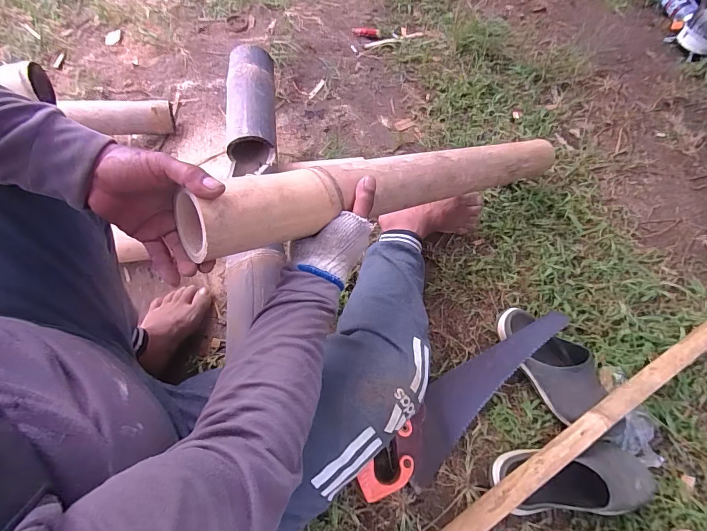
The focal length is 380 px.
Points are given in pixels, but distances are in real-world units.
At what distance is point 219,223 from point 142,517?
8.77 inches

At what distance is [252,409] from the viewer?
0.312 m

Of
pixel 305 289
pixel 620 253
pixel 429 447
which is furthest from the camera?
pixel 620 253

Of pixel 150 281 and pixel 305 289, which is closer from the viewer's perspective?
pixel 305 289

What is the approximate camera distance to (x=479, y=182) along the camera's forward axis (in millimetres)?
647

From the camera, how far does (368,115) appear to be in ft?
3.340

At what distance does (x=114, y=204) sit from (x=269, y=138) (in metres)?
0.420

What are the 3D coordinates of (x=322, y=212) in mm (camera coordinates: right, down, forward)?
(-34, -58, 417)

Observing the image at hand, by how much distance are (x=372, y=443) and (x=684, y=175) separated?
105.7 centimetres

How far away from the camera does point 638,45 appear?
1.240 m

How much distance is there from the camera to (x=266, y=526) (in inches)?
10.19

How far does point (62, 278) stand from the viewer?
39.7 cm

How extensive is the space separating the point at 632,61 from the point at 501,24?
0.421 metres

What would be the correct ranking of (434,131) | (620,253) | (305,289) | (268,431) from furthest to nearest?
(434,131) > (620,253) > (305,289) > (268,431)

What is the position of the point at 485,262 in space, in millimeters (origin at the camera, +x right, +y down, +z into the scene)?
(276, -6, 783)

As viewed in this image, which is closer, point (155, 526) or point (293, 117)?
point (155, 526)

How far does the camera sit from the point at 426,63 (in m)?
1.131

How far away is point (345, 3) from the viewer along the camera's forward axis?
132.0cm

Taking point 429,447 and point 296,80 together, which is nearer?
point 429,447

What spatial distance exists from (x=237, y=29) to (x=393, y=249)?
3.194 ft

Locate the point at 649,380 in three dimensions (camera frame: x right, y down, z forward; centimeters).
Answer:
(51.1, 19.8, 64.9)

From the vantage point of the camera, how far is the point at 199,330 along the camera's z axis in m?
0.675

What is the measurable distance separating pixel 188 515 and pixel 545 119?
1171mm
